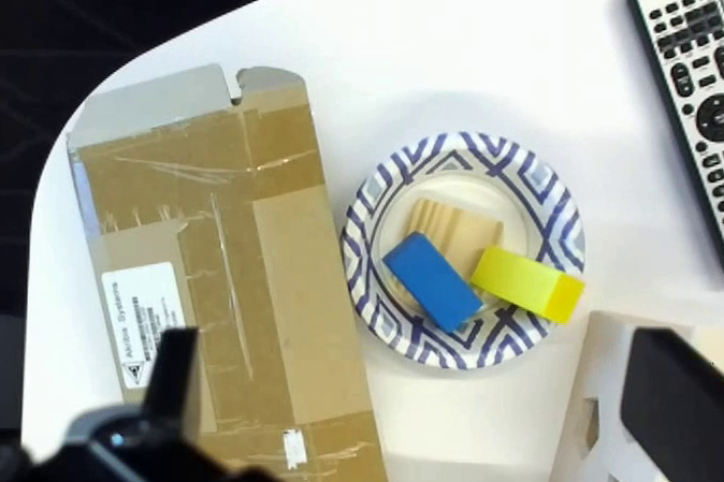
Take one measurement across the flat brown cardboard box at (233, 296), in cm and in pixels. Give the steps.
True size ~ 15.6 cm
Opposite edges: (107, 323), (344, 273)
Size in the image = sqrt((344 - 107)**2 + (323 - 273)**2) = 242 px
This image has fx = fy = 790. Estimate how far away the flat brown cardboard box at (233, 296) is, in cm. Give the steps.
Depth = focal length * true size / size in the image = 790 * 15.6 / 242 = 50.9 cm
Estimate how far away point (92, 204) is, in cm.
49.9
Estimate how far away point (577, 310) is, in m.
0.537
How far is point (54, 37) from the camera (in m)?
1.333
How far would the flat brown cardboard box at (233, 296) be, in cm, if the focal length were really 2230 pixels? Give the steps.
Depth = focal length * true size / size in the image = 2230 * 15.6 / 242 = 143.8 cm
